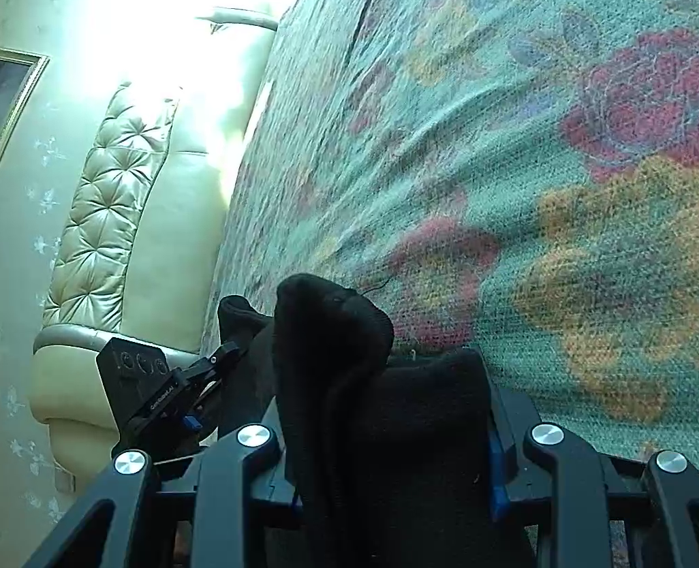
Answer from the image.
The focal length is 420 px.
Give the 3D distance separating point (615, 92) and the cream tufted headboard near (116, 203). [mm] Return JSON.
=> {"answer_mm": 1415}
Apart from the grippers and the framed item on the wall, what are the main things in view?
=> Black cloth, floral fabric cover, cream tufted furniture, patterned wallpaper
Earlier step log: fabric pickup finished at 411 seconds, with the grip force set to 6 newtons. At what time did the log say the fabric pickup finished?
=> The log said the fabric pickup finished at 411 seconds.
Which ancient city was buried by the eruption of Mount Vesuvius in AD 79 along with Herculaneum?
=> Pompeii
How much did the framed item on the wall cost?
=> The photo can't show its price, so I can't tell.
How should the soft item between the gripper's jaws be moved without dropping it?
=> Keep a firm grip on it and lift it slowly so it doesn't slip or snag.
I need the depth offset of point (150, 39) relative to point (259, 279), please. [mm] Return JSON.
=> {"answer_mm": 720}
